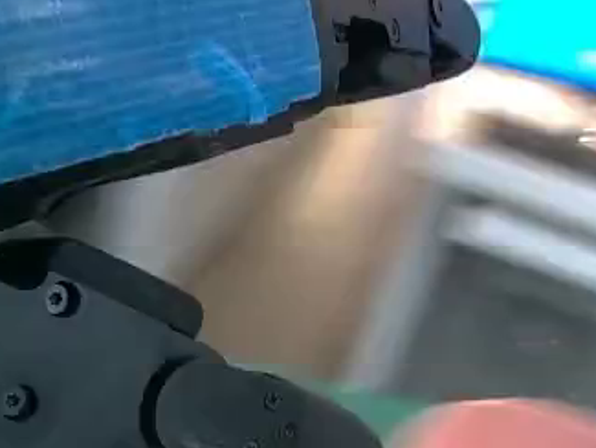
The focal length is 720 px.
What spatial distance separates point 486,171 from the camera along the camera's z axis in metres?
0.942

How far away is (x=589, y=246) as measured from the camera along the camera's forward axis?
996mm

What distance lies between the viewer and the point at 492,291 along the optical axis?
1063 millimetres

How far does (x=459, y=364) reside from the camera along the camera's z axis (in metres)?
1.108

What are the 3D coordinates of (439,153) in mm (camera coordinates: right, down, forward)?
(183, -90, 937)

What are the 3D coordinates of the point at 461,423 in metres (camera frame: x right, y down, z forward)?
(0.080, 0.097, 0.340)

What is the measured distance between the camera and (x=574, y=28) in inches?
45.10

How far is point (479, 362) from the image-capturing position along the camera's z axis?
1.106m

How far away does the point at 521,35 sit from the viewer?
1152 millimetres

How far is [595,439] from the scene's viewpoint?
1.190 feet

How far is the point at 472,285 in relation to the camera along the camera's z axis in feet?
3.477
